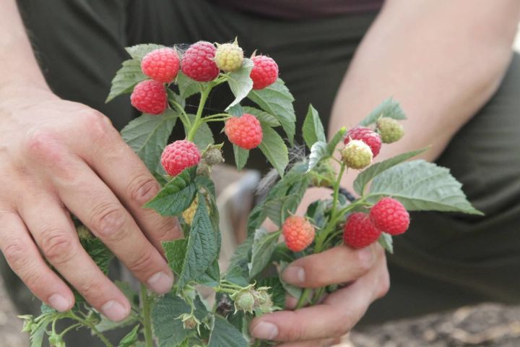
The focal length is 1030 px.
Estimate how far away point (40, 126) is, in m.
0.60
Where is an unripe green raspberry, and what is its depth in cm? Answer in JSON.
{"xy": [357, 155], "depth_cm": 54.7}
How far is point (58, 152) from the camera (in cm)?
58.5
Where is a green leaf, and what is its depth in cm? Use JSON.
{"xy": [422, 189], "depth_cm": 61.1}
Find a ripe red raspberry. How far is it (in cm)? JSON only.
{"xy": [200, 62], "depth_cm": 52.1}
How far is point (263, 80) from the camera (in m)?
0.53
